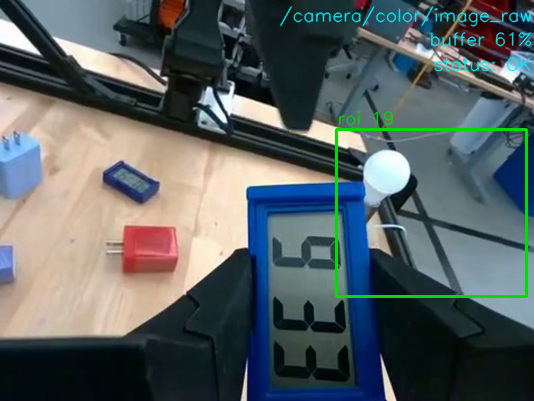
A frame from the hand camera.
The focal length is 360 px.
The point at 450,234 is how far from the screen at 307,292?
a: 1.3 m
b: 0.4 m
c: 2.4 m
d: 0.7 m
c
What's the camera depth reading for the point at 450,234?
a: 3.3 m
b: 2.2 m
b
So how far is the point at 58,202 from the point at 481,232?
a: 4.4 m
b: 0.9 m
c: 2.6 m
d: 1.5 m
c
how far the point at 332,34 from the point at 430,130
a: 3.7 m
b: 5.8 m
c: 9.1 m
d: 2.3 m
a
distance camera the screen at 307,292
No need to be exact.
0.1 m
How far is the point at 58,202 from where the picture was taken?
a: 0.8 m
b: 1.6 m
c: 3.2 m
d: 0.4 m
d
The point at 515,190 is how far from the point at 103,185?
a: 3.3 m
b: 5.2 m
a
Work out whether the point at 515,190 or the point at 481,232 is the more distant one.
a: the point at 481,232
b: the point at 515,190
b
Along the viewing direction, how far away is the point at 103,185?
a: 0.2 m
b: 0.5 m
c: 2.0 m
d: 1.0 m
b
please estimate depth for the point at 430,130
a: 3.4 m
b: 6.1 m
a
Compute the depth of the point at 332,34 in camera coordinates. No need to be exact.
0.1 m
